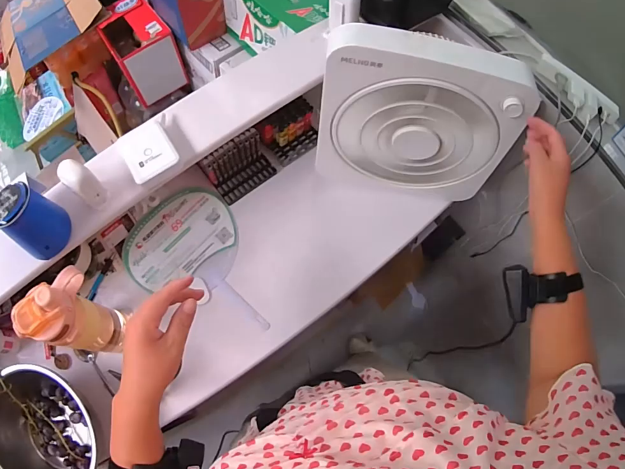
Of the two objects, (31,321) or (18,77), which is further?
(18,77)

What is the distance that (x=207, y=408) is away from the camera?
114.7 cm

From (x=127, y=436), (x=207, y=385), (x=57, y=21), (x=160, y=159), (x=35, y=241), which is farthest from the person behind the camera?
(x=57, y=21)

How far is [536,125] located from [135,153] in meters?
0.572

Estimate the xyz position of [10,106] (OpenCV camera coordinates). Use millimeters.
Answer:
(-1338, -562, 1291)

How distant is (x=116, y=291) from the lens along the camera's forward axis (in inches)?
24.99

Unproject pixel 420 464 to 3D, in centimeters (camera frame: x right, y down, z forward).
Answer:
(8.5, 16.9, 24.5)

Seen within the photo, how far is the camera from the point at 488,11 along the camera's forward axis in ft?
2.210

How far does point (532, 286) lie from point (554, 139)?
0.185 m

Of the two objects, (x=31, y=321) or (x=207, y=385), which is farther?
(x=207, y=385)

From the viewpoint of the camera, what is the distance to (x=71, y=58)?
3.367ft

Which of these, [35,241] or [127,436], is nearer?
[127,436]

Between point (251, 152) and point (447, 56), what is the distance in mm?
404

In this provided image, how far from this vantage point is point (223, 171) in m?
0.698

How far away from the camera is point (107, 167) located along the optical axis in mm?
522

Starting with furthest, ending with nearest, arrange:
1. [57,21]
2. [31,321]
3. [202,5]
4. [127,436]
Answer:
[57,21], [202,5], [31,321], [127,436]

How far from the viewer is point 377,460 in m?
0.263

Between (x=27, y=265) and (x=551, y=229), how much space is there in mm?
735

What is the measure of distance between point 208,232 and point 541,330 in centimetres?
56.8

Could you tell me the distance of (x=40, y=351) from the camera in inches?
23.00

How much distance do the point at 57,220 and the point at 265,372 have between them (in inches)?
38.79

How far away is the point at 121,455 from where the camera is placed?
0.332 meters

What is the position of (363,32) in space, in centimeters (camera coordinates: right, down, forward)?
(7.2, -25.6, 45.2)
